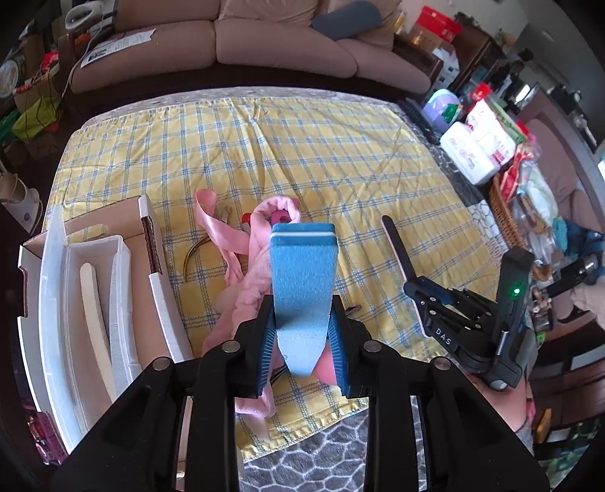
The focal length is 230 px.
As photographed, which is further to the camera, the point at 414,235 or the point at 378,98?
the point at 378,98

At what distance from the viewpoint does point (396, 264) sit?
0.296 m

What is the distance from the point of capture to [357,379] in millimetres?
69

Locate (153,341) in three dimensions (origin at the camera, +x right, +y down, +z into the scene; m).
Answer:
(-0.139, 0.092, 0.174)

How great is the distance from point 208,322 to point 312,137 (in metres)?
0.320

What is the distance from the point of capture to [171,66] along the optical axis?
0.554 m

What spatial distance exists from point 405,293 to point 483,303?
10.3 cm

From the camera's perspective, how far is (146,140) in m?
0.272

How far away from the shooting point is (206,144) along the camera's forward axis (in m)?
0.296

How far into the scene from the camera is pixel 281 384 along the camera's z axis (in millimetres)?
193

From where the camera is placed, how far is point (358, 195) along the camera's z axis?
13.01 inches

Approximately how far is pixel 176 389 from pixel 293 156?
32.6 centimetres

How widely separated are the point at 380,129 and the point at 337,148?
0.529 ft

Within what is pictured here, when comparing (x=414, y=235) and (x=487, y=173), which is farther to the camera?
(x=487, y=173)

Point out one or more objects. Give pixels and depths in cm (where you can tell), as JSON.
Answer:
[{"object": "yellow checked cloth", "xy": [302, 151], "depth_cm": 34.1}, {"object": "brown sofa", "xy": [264, 45], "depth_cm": 64.3}, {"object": "cardboard box", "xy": [148, 242], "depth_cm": 16.9}, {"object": "wicker basket", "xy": [507, 215]}, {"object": "white tray", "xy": [76, 302]}, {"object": "white nail file", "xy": [94, 310]}]

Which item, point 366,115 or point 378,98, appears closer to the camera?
point 366,115

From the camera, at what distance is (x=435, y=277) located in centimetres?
30.7

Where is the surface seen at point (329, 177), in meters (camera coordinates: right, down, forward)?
(0.041, -0.097, 0.330)
